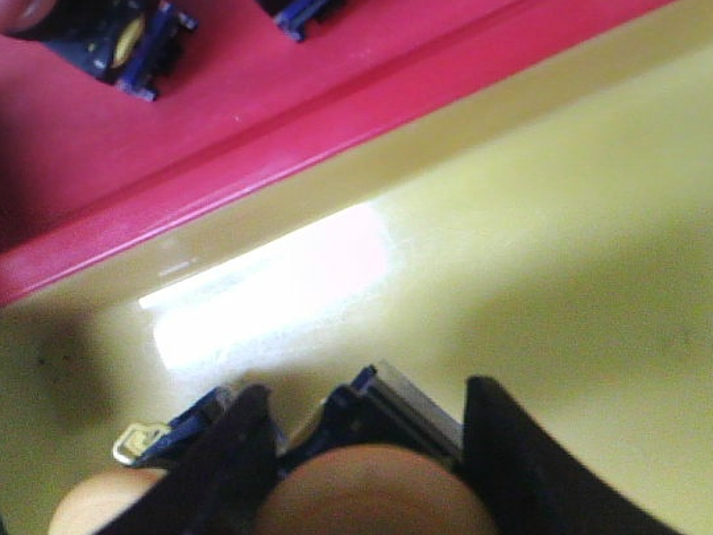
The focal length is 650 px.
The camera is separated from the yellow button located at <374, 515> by 0.091 meters.
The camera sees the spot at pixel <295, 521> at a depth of 0.091 meters.
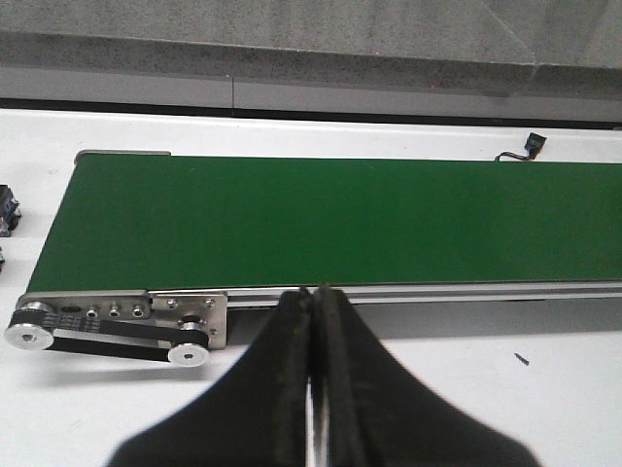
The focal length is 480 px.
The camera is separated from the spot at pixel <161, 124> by 0.580 meters.
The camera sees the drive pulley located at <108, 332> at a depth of 0.306 meters.
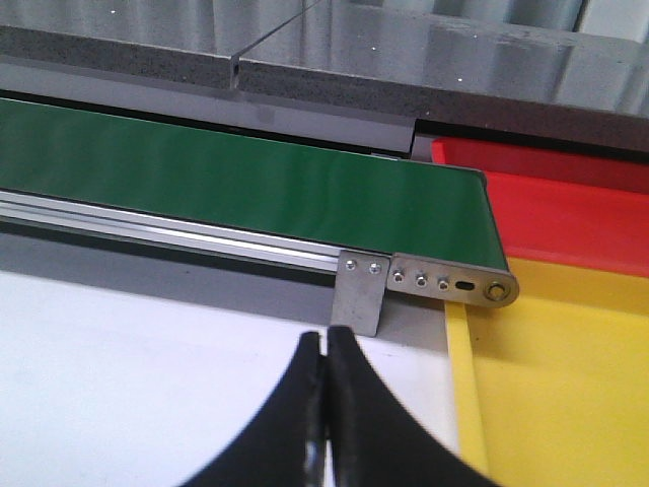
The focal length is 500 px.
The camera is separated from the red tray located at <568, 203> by 0.556 meters.
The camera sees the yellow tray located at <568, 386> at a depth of 0.327 meters.
